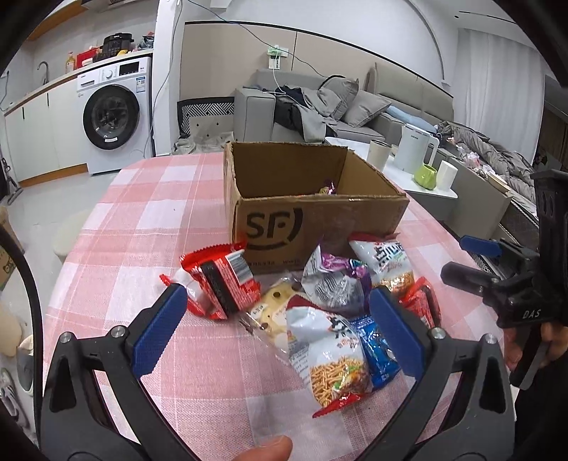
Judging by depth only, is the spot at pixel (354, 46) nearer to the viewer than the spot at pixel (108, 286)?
no
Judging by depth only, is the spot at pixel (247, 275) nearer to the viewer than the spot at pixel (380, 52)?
yes
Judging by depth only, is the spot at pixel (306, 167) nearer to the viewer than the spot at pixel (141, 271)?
no
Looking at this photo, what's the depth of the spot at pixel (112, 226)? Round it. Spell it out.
thirty-four centimetres
